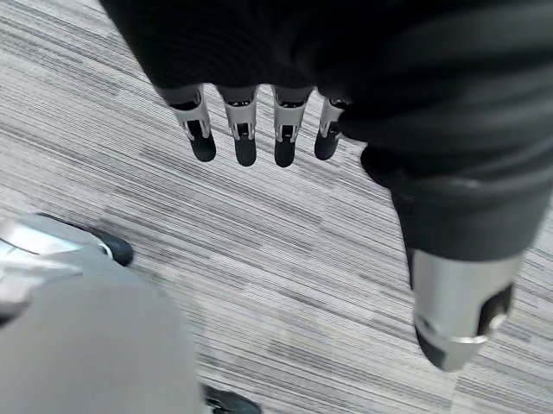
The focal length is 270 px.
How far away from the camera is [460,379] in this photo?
2.223 feet

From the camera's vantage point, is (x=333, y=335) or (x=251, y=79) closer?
(x=251, y=79)

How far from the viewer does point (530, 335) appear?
727 mm

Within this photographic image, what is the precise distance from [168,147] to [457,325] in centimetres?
62.4

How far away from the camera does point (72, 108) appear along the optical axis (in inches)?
21.94

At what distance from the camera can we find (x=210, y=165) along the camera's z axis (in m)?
0.603

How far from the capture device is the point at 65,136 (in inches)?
21.68

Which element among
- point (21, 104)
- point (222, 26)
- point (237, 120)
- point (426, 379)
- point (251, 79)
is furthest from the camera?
point (426, 379)

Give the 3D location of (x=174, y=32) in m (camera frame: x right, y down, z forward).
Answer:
(-0.025, -0.045, 0.065)

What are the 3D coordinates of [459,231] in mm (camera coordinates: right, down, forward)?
(36, 2, 55)

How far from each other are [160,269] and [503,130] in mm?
608

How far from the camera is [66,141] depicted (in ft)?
1.806

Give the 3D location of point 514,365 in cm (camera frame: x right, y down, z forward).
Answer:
(61.4, 37.8, 71.1)

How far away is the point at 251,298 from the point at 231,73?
564 millimetres

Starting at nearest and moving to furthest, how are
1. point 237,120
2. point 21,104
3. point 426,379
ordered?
point 237,120 < point 21,104 < point 426,379

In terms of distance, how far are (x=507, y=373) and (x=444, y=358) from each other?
90.2cm

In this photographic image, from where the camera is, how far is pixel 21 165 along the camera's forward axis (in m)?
0.531

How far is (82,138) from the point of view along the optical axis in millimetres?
556

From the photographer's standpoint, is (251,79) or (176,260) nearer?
(251,79)

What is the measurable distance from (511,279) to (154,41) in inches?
4.08

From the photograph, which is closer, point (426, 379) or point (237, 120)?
point (237, 120)

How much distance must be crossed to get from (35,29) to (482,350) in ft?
4.173

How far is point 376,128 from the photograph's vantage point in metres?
0.054
